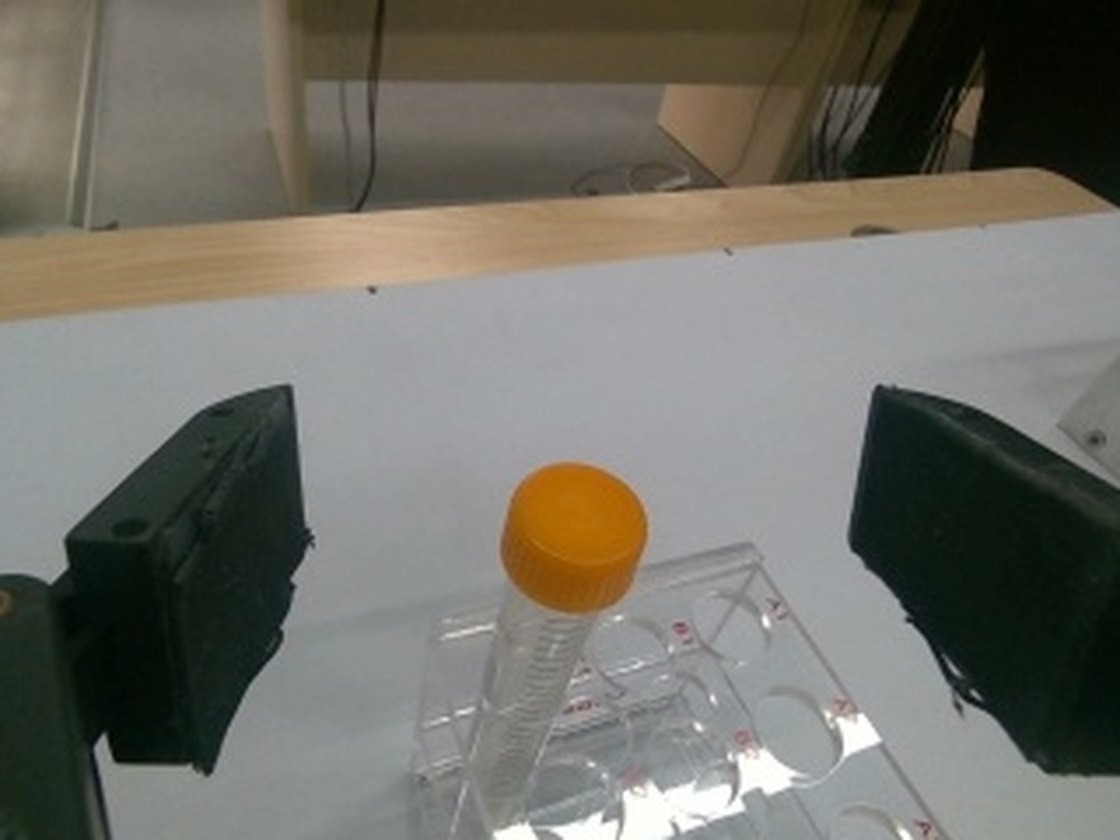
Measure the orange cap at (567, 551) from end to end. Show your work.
Actual size ≈ 2.2 cm
Opposite edges: (549, 607), (595, 471)
Size in pixels = √((595 - 549)² + (607 - 471)²) = 144 px
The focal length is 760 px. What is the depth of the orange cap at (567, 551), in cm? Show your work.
Depth = focal length · actual size / size in pixels = 760 · 2.2 / 144 = 11.6 cm
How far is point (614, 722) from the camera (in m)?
0.142
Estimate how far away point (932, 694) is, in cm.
23.5
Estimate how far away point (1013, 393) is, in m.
0.357
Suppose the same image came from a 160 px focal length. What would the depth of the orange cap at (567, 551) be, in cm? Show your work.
Depth = focal length · actual size / size in pixels = 160 · 2.2 / 144 = 2.4 cm
